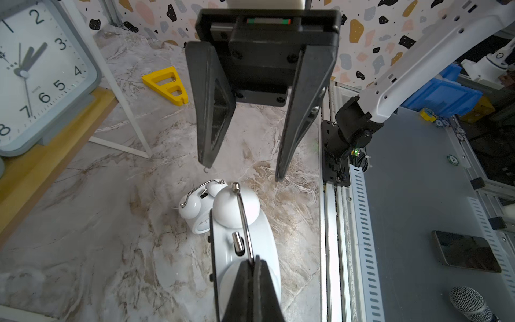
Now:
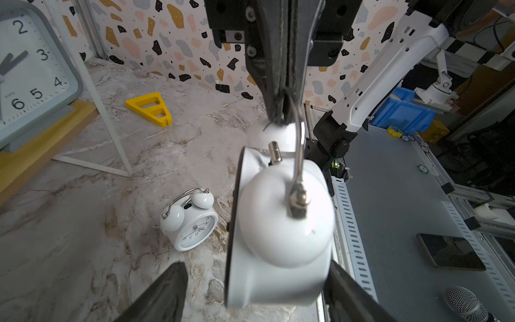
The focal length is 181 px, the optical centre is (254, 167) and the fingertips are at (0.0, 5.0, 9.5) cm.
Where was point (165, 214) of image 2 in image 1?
[183, 203]
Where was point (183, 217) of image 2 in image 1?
[200, 206]
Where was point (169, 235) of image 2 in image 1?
[187, 221]
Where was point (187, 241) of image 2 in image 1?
[203, 224]
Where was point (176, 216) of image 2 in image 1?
[193, 205]
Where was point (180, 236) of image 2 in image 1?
[197, 222]
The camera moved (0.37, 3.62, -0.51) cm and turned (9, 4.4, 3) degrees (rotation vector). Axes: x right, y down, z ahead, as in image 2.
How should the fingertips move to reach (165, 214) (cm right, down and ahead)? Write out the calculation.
Match in image 1: (183, 203)
Lens distortion: small
With the camera's turn undone = (183, 203) rotated by (-9, -4.4, -3) degrees = (165, 240)
Disparity in y = 240 − 214 = 26 px
Pixels from centre = 240 − 167 = 73 px
Depth = (focal length × move down − pixels from centre × move ahead) / disparity = (181 × 3.62 − 73 × (-0.51)) / 26 = (655.22 − (-37.23)) / 26 = 692.45 / 26 = 26.6 cm
Right of the camera ≈ -13.1 cm
Down from the camera ≈ 6.5 cm
From the fingertips = (right, down, depth) − fingertips = (-13.1, 6.5, 26.6) − (0.0, 5.0, 9.5) = (-13.1, 1.5, 17.1) cm
Is that point where the fingertips would close? no
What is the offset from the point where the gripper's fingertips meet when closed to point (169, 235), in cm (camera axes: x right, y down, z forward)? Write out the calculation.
Match in image 1: (187, 221)
Lens distortion: small
With the camera's turn undone = (187, 221) rotated by (-9, -4.4, -3) degrees = (170, 260)
Disparity in y = 260 − 235 = 25 px
Pixels from centre = 260 − 167 = 93 px
Depth = (focal length × move down − pixels from centre × move ahead) / disparity = (181 × 3.62 − 93 × (-0.51)) / 25 = (655.22 − (-47.43)) / 25 = 702.65 / 25 = 28.1 cm
Right of the camera ≈ -13.3 cm
Down from the camera ≈ 10.0 cm
From the fingertips = (right, down, depth) − fingertips = (-13.3, 10.0, 28.1) − (0.0, 5.0, 9.5) = (-13.3, 5.0, 18.6) cm
Is that point where the fingertips would close? no
